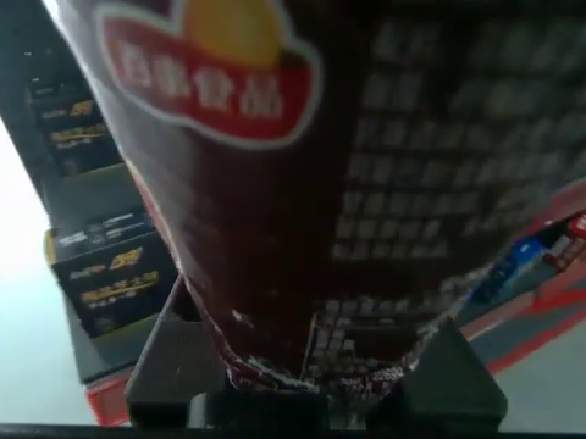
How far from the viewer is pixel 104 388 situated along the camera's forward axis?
30.0 cm

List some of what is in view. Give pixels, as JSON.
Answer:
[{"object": "chip can", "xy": [358, 183]}]

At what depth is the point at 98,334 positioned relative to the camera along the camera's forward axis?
12.66 inches

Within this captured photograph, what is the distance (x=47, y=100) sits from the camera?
0.374 metres

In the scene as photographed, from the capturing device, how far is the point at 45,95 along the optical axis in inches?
14.63
